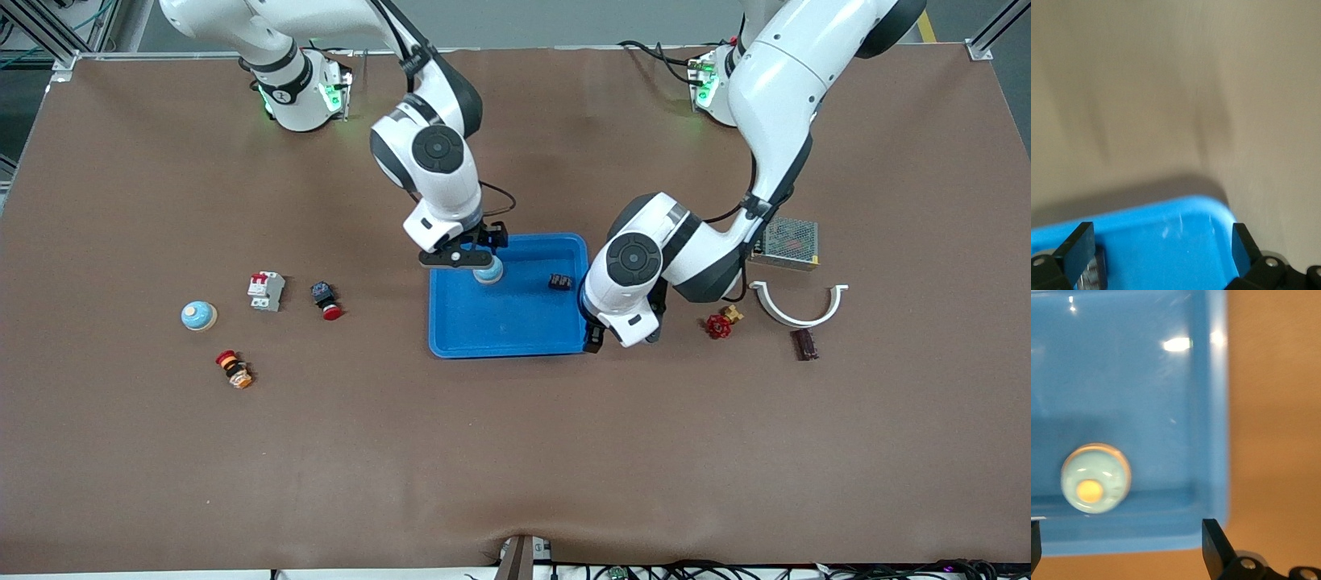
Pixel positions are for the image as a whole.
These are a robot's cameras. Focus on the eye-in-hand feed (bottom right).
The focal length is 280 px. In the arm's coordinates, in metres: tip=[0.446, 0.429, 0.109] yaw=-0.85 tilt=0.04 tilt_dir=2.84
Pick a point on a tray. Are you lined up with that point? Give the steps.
Tray: at (1209, 381)
Going straight down, the gripper lands at: (1130, 474)
Error right in the image ≈ 0.070 m
Error up in the image ≈ 0.085 m
Image right, in the arm's axes = (cos(yaw), sin(yaw)) = (cos(-0.85), sin(-0.85)) = (0.660, -0.751)
Image up, in the arm's axes = (-sin(yaw), cos(yaw)) = (0.751, 0.660)
Move = error right * image right + error up * image up = 0.070 * (0.660, -0.751) + 0.085 * (0.751, 0.660) = (0.110, 0.004) m
Target = tip + move = (0.446, 0.429) + (0.110, 0.004) = (0.556, 0.433) m
Length of the move = sqrt(0.110^2 + 0.004^2) = 0.110 m
Lined up (within 0.02 m)? 0.110 >= 0.02, so no
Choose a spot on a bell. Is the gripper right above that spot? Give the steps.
Bell: at (1095, 479)
Going straight down, the gripper lands at: (1130, 474)
Error right in the image ≈ -0.027 m
Error up in the image ≈ 0.004 m
Image right, in the arm's axes = (cos(yaw), sin(yaw)) = (cos(-0.85), sin(-0.85)) = (0.660, -0.751)
Image up, in the arm's axes = (-sin(yaw), cos(yaw)) = (0.751, 0.660)
Move = error right * image right + error up * image up = -0.027 * (0.660, -0.751) + 0.004 * (0.751, 0.660) = (-0.015, 0.023) m
Target = tip + move = (0.446, 0.429) + (-0.015, 0.023) = (0.431, 0.452) m
Length of the move = sqrt((-0.015)^2 + 0.023^2) = 0.027 m
Lined up (within 0.02 m)? 0.027 >= 0.02, so no
